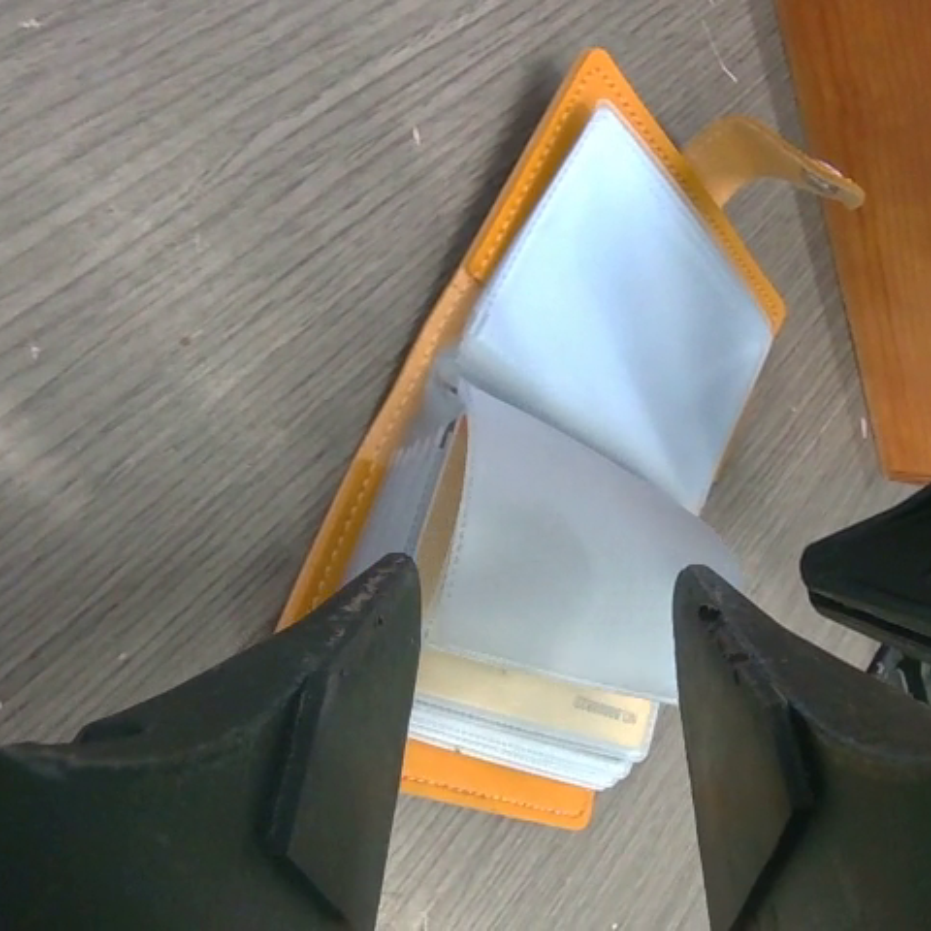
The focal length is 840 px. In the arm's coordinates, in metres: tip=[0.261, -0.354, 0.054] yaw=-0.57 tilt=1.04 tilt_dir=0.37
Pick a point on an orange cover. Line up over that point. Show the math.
Orange cover: pixel (445, 776)
Where the gripper would land: (504, 562)
Gap right in the picture ≈ 0.005 m (as if seen from straight overhead; perspective puts the point's pixel left of the landing spot)
Gap up in the picture ≈ -0.052 m
Picture right, in the arm's axes = (cos(yaw), sin(yaw)) = (cos(-0.57), sin(-0.57)) = (0.842, -0.540)
Picture up, in the arm's axes = (-sin(yaw), cos(yaw)) = (0.540, 0.842)
Move = gap right · picture right + gap up · picture up = 0.005 · (0.842, -0.540) + (-0.052) · (0.540, 0.842) = (-0.024, -0.046) m
New position = tip + move = (0.261, -0.354) + (-0.024, -0.046) = (0.237, -0.400) m
Distance to move = √((-0.024)² + (-0.046)²) = 0.052 m
Lined up already (within 0.02 m)? 0.052 ≥ 0.02, so no
